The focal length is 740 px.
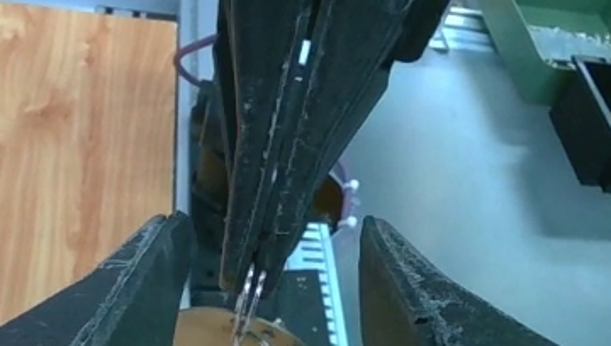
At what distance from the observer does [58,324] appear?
90mm

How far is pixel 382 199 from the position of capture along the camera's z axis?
0.666 metres

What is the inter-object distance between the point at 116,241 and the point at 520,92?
488 millimetres

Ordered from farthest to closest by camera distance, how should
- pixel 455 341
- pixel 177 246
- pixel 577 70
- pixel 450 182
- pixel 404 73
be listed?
pixel 404 73, pixel 577 70, pixel 450 182, pixel 177 246, pixel 455 341

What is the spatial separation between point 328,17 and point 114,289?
7.9cm

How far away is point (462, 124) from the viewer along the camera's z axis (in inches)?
30.31

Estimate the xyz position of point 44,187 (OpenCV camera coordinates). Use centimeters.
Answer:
(-21.2, 1.2, 58.6)

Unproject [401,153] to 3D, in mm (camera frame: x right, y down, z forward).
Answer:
(92, -19, 716)

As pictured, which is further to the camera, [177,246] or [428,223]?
[428,223]

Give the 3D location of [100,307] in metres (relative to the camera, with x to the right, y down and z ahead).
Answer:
(-0.027, 0.018, 0.096)

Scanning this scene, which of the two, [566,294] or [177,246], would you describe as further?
[566,294]

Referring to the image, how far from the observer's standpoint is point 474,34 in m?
0.895

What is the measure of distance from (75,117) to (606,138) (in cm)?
49.5

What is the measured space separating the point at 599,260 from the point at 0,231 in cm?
51.7

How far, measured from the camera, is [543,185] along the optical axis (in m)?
0.735

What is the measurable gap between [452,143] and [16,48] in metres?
0.438

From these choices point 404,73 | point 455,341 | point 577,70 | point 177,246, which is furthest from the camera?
point 404,73

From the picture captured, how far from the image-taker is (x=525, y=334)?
9.4 centimetres

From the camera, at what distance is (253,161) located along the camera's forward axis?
167 millimetres

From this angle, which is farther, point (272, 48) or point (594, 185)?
point (594, 185)

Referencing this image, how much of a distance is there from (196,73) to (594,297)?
422mm

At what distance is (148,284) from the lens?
0.109m

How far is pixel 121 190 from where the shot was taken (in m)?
0.604
